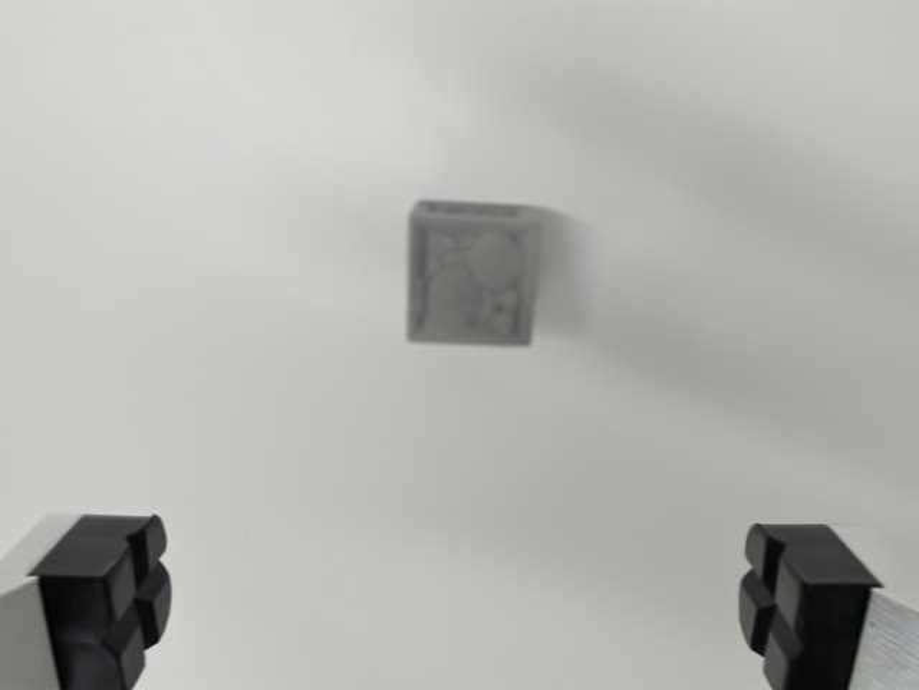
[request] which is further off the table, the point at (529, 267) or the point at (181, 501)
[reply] point at (529, 267)
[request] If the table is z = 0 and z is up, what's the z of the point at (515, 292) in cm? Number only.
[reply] 4.9
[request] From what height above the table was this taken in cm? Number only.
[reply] 34.7
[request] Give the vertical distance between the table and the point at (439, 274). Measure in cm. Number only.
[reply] 4.9
